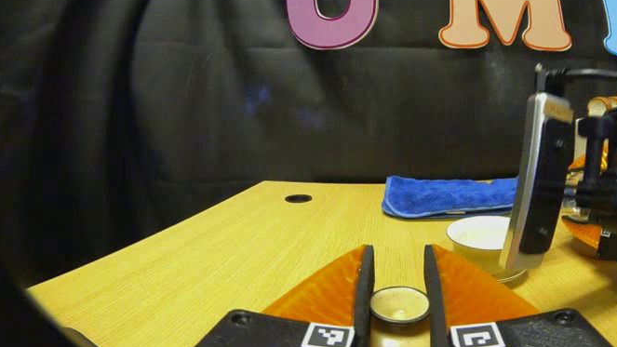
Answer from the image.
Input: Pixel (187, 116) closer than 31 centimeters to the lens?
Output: Nope.
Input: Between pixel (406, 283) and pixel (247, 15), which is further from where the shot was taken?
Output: Pixel (247, 15).
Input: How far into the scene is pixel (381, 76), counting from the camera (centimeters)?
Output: ~57.8 centimeters.
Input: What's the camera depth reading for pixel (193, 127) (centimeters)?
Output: ~66.9 centimeters.
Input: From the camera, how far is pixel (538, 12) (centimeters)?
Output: ~41.2 centimeters.
